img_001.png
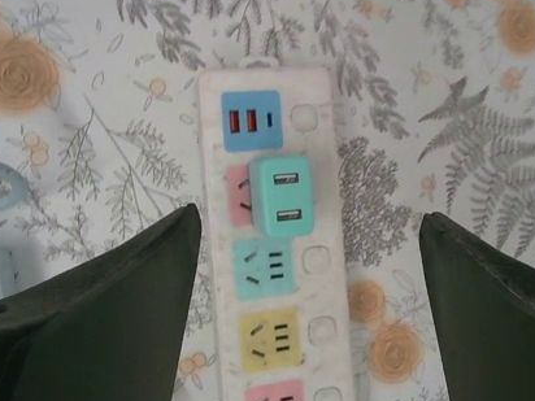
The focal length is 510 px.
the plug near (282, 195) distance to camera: 25 centimeters
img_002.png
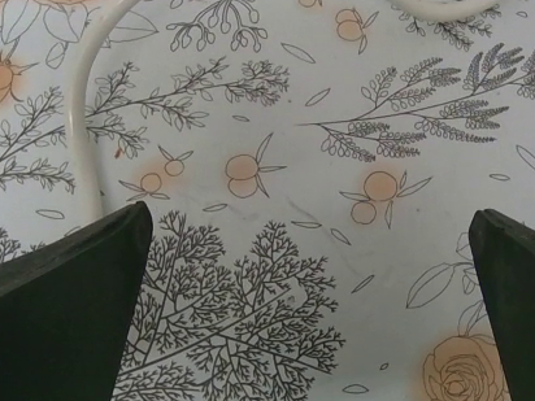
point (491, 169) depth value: 17 centimeters
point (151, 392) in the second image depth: 16 centimeters
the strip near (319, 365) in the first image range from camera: 31 centimeters
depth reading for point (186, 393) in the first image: 33 centimeters
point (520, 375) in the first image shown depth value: 8 centimeters
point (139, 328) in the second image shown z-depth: 17 centimeters
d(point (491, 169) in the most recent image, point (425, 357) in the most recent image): 7 centimeters
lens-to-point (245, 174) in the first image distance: 29 centimeters
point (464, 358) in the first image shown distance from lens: 10 centimeters
